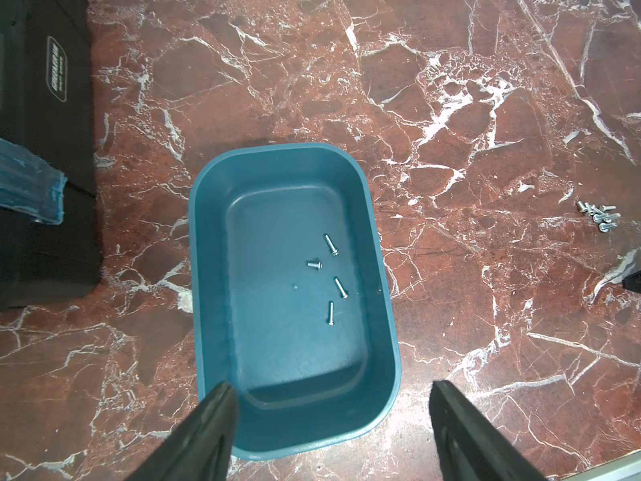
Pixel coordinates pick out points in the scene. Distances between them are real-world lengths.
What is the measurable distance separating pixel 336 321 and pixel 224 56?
34.1 centimetres

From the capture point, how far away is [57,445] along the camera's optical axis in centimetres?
25.7

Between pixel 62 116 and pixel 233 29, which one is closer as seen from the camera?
pixel 62 116

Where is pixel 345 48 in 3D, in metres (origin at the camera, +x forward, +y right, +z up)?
(0.367, 0.035, 0.247)

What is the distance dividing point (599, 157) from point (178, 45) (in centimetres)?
58.9

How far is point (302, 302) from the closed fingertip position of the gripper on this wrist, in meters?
0.199

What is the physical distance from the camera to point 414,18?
1.266 feet

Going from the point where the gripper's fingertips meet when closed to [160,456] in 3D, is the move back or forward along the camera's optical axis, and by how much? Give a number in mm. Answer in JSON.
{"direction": "back", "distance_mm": 31}

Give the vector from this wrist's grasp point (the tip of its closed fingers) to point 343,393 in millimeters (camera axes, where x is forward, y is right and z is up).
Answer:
(176, 19, -95)

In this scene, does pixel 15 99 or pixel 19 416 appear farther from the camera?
pixel 19 416

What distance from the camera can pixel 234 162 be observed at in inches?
10.35

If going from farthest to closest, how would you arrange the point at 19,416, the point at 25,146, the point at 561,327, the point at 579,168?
the point at 579,168 → the point at 561,327 → the point at 19,416 → the point at 25,146

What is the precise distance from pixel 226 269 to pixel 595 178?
1.627 feet

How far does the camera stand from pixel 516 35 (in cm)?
39.3

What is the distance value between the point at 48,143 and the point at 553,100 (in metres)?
0.599

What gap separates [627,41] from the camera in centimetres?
40.7

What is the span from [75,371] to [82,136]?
0.223 m

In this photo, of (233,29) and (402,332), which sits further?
(233,29)

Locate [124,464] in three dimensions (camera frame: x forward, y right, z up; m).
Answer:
(0.257, -0.181, -0.194)

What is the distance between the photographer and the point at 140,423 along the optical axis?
0.264 metres

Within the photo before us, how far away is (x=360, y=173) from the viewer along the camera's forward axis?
260 millimetres

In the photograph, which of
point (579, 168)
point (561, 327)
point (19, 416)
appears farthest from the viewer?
point (579, 168)

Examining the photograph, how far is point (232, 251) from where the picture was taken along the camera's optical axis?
0.296 metres

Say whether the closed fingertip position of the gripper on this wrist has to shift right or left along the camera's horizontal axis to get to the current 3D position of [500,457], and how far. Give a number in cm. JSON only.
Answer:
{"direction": "right", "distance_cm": 3.7}

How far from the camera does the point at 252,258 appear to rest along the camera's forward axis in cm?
29.8

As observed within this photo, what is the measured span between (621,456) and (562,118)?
0.400 meters

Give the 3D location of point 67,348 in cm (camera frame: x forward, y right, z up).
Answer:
(27.4, -24.7, -9.9)
